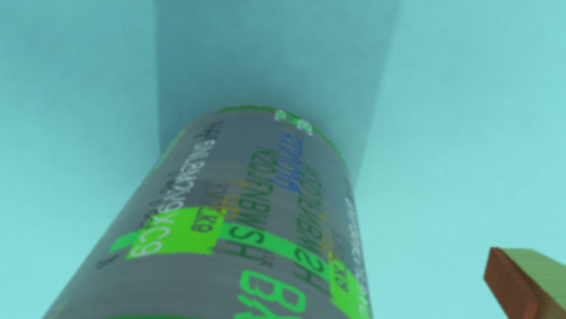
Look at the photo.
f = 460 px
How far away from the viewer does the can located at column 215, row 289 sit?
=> approximately 6.5 centimetres
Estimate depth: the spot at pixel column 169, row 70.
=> approximately 14.4 centimetres
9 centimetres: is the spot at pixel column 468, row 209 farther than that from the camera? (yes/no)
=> yes
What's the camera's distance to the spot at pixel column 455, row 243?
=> approximately 16.3 centimetres
